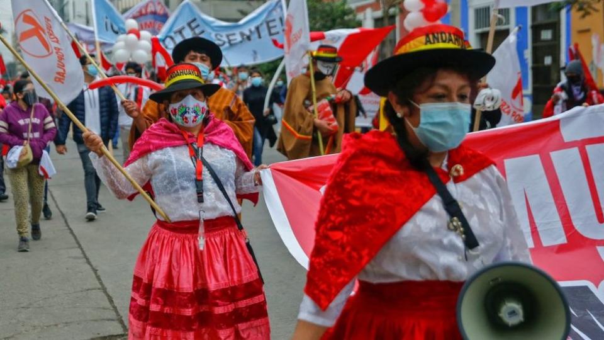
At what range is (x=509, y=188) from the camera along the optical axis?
470 cm

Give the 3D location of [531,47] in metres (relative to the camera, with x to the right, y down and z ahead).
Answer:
(5.61, -3.00, 21.58)

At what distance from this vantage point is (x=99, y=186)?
12875mm

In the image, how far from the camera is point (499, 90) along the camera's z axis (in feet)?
31.0

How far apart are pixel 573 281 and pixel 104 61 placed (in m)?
13.1

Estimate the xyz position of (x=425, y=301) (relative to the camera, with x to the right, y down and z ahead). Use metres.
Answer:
(0.37, 0.39, 2.64)

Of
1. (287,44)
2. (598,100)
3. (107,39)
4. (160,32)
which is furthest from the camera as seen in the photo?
(160,32)

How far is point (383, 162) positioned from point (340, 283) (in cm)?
38

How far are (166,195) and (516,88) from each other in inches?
231

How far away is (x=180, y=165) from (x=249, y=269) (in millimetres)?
654

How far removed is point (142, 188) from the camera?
4.71m

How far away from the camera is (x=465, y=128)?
266 centimetres

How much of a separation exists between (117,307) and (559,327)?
4.66 meters

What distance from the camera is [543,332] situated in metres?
2.45

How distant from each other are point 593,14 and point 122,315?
14441 millimetres

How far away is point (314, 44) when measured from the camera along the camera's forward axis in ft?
42.7

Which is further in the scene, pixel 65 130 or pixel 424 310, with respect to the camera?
pixel 65 130

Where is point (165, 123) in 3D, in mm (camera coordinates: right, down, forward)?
(-725, -246, 4691)

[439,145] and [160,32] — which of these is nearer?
[439,145]

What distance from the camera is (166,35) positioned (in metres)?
15.2

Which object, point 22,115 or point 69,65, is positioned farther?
point 22,115

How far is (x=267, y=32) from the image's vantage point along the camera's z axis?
14602 mm

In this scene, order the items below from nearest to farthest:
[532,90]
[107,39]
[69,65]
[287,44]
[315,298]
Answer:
[315,298] → [69,65] → [287,44] → [107,39] → [532,90]
